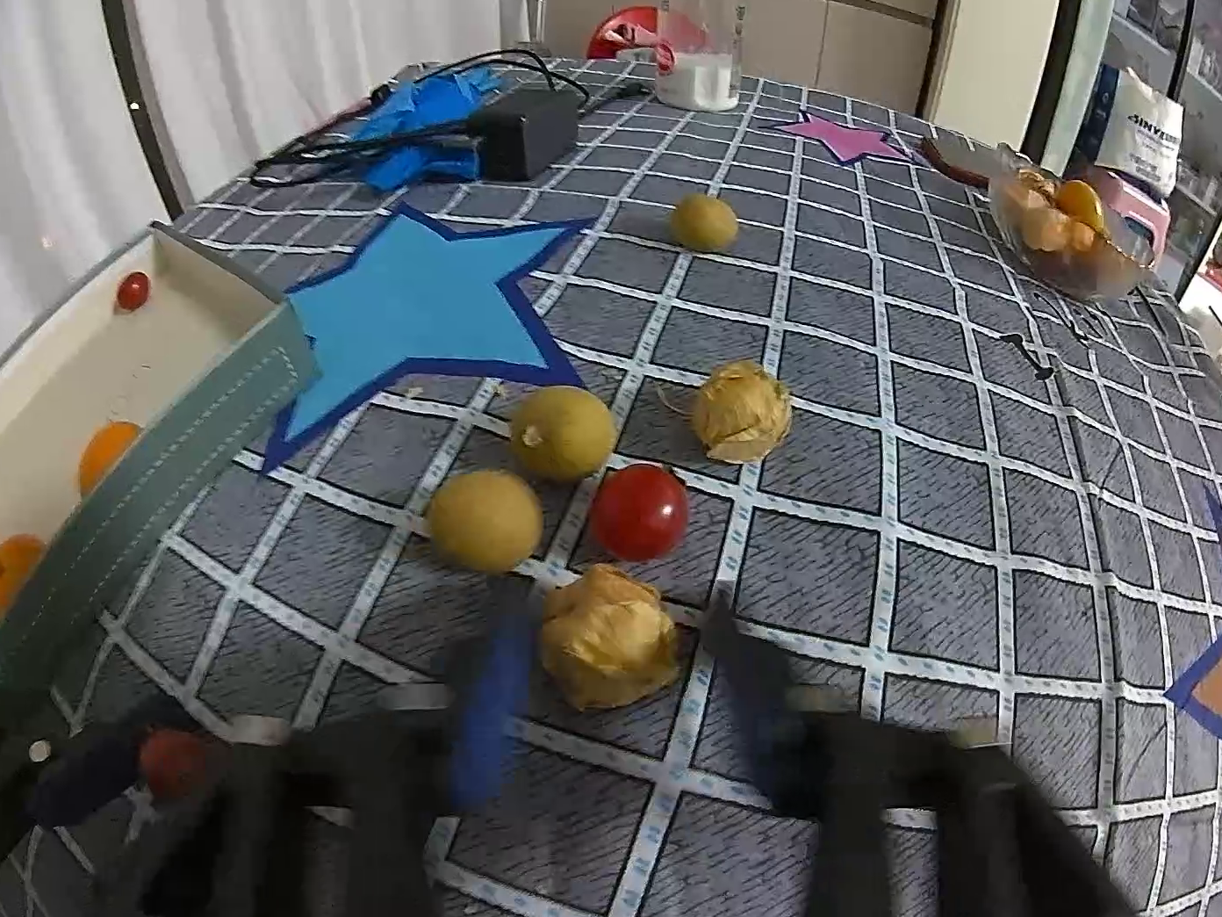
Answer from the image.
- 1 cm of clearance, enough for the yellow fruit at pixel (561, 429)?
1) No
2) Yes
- 1
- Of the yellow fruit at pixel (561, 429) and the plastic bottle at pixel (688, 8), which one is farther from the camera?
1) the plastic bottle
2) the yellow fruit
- 1
